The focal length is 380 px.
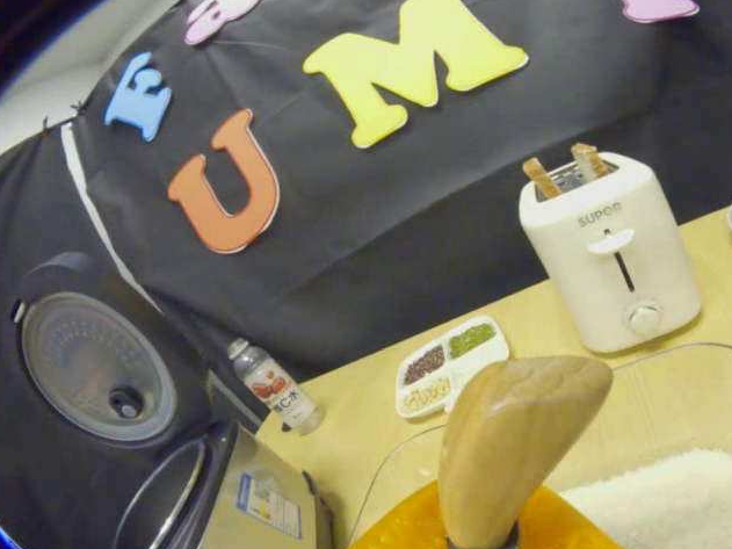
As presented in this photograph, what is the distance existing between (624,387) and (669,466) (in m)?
0.108

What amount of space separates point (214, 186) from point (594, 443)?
0.873 meters

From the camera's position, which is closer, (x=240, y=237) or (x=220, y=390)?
(x=240, y=237)

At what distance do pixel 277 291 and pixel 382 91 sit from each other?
50.7 cm

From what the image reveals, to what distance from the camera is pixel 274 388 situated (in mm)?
532

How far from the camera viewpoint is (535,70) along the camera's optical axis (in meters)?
0.490

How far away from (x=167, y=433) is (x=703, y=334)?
1.703 ft

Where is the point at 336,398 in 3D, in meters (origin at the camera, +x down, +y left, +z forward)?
(0.236, 0.058, 0.614)

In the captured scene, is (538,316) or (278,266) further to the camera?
(278,266)

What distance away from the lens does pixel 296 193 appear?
734mm

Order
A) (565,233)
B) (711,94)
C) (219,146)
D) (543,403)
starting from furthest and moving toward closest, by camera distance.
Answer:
(219,146), (711,94), (565,233), (543,403)

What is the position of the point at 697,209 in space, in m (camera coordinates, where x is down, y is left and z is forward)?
(-0.157, -0.539, 0.443)

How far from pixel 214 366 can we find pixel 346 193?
2.213 feet

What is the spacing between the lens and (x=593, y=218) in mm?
236

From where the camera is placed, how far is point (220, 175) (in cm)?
78.5

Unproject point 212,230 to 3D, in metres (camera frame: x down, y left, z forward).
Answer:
(-0.126, 0.367, 0.832)

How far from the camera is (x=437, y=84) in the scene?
57.1cm

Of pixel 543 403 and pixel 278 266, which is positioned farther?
pixel 278 266

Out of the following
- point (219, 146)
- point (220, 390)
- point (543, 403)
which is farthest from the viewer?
point (220, 390)

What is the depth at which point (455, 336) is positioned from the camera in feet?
1.682

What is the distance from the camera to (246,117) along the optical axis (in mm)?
723

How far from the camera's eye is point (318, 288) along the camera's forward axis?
77.9 cm

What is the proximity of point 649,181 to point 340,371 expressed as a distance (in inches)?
25.91
